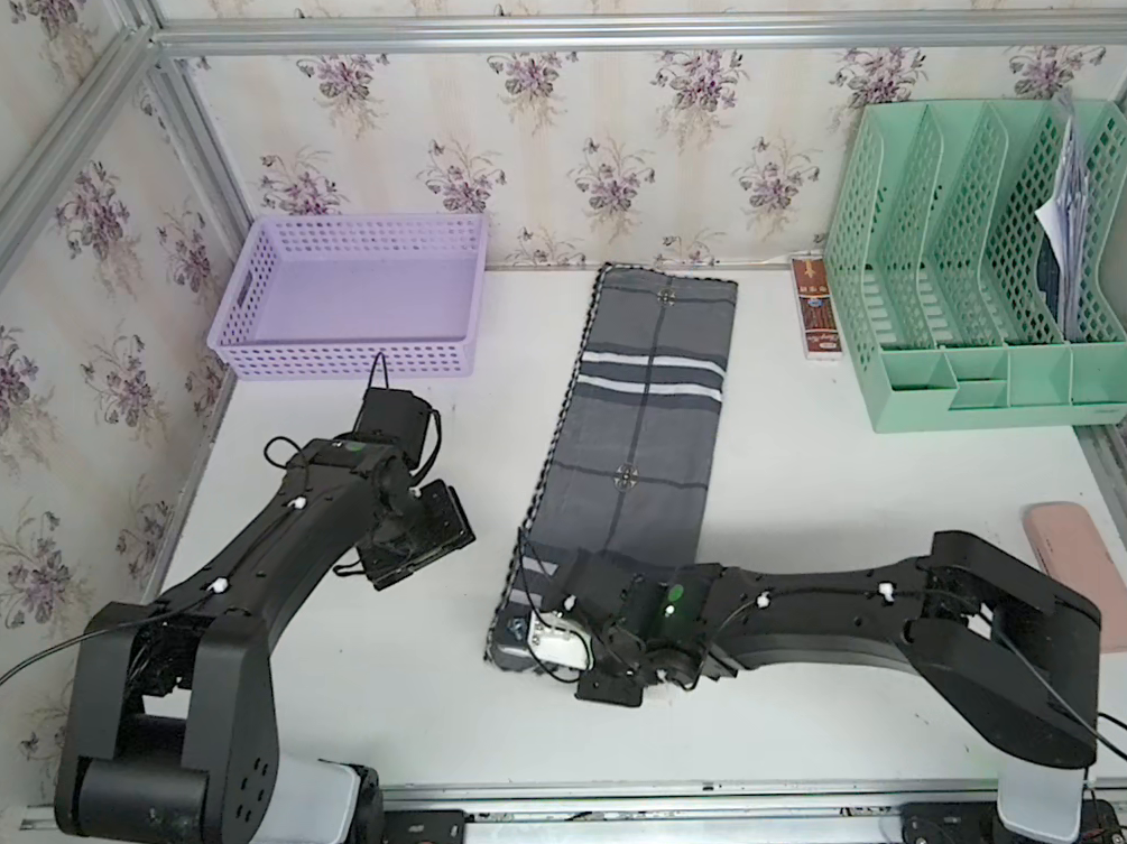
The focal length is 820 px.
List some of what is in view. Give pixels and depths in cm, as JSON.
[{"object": "purple perforated plastic basket", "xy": [332, 287], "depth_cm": 123.5}, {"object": "small brown box", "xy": [823, 334], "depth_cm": 114.4}, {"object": "green plastic file organizer", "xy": [981, 259], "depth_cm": 109.0}, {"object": "white papers in organizer", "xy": [1062, 222], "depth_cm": 93.8}]
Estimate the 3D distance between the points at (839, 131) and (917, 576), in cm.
75.0
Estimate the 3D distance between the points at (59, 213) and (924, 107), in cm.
100.6
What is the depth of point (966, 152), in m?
1.111
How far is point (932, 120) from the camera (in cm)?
103.8
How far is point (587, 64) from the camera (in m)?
1.032
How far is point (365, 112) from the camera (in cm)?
107.2
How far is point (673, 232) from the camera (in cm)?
122.9
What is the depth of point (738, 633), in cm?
58.3
